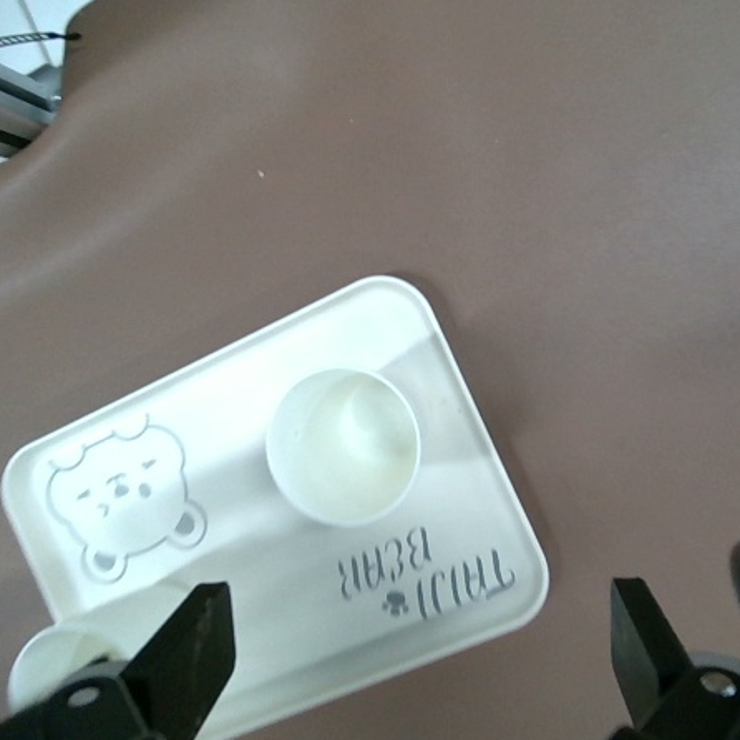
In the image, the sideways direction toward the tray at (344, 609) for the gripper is left.
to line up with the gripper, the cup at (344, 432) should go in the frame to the right.
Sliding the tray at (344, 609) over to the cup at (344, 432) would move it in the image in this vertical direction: up.
